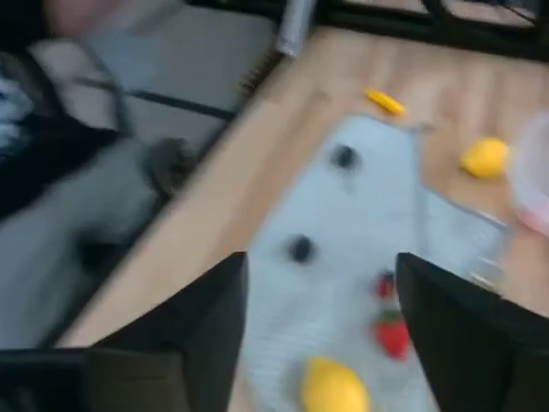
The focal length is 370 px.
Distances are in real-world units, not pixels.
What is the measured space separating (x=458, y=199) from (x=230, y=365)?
0.362 m

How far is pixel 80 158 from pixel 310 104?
0.981ft

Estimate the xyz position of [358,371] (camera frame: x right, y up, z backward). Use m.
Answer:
(0.062, -0.122, -0.271)

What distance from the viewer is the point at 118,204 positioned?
0.414m

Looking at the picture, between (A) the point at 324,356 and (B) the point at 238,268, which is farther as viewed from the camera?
(A) the point at 324,356

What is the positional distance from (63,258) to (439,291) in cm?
37.9

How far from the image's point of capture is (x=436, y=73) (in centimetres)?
53.8

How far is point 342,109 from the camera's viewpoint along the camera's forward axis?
496 mm

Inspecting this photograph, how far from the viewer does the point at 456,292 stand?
0.078 m

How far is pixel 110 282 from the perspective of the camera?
35.0 centimetres

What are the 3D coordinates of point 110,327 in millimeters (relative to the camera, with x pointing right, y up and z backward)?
(-137, -102, -320)

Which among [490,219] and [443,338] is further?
[490,219]

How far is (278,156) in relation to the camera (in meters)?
0.444

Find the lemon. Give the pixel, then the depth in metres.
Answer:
[332,388], 0.241 metres

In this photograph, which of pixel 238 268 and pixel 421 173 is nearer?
pixel 238 268

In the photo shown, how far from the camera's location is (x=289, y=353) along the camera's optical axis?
27.1 cm

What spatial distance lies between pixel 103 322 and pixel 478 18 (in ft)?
2.293

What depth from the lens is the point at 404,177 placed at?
40.1 centimetres
